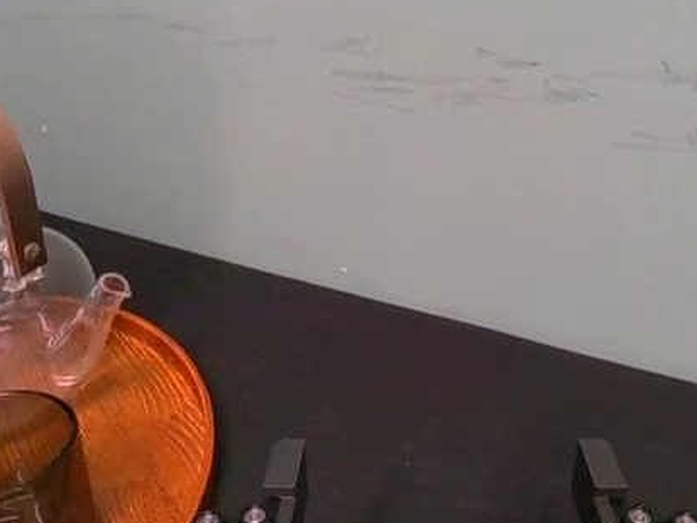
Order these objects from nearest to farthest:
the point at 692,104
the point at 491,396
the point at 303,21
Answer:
the point at 692,104
the point at 491,396
the point at 303,21

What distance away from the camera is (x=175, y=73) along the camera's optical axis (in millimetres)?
506

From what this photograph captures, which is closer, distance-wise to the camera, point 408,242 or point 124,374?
point 124,374

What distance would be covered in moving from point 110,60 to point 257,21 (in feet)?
0.468

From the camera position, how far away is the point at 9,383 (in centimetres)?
33.6

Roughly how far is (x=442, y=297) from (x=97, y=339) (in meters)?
0.233

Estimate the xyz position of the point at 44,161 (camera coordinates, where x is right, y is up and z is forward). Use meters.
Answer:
(-0.266, 0.088, 0.615)

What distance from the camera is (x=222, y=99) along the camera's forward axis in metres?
0.495

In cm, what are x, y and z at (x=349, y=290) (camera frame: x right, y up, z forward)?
(0.2, -2.2, 51.1)

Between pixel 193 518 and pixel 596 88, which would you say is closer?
pixel 193 518

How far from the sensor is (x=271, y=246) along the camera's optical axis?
53.0 centimetres

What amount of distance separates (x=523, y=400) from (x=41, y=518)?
0.847 ft

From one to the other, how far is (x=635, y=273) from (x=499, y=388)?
0.111 meters

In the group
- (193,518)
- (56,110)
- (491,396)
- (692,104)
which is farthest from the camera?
(56,110)

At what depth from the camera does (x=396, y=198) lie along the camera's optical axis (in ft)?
1.507

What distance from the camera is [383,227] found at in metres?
0.475

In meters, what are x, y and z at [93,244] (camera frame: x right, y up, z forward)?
(-0.214, 0.014, 0.589)

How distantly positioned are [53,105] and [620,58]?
1.494ft

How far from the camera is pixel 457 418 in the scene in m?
0.380

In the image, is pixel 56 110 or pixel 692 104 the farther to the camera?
pixel 56 110

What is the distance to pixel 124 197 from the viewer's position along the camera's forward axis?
0.586 m

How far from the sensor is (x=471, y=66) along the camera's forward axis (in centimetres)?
39.9

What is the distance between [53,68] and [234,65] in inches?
7.10
